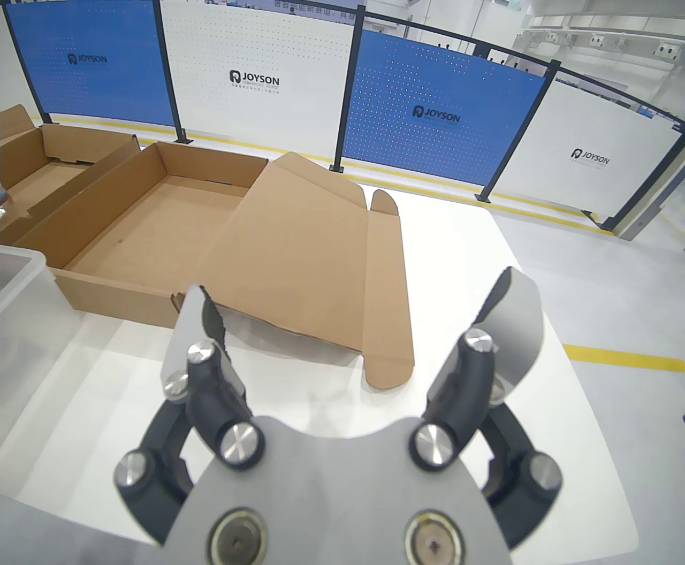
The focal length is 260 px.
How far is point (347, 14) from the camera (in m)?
1.728
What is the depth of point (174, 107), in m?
2.177
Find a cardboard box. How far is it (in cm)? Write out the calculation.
Location: (293, 252)
Opposite edges: (70, 200), (406, 289)
Size in pixels = √((406 - 70)² + (289 - 200)²) = 348 px
True size ≈ 48.2 cm
Distance from the camera = focal length × true size / size in pixels = 260 × 48.2 / 348 = 36.0 cm
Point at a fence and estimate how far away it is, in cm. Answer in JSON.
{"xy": [484, 114], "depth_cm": 200.3}
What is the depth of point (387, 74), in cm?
190.0
